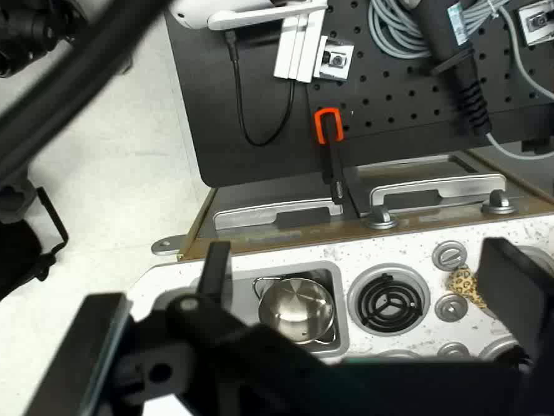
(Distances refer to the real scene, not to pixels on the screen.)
<question>The point at (238, 96) from the point at (53, 260), distance?</question>
<answer>1.154 metres</answer>
<question>The point at (515, 282) from the point at (113, 270), distance?</question>
<answer>1.482 metres</answer>
<question>The point at (268, 105) from the point at (513, 198), distance?</question>
<answer>0.464 metres</answer>
<question>please estimate depth for the point at (268, 105)</question>
<answer>0.580 metres</answer>
<question>Does the point at (113, 270) or the point at (353, 103) sit farther from the camera?</question>
<answer>The point at (113, 270)</answer>
<question>Which is at a greater distance from the camera, the point at (238, 96) or the point at (513, 198)?</question>
<answer>The point at (513, 198)</answer>
<question>Are the camera and the point at (53, 260) more than 3 metres apart?</question>
<answer>No</answer>
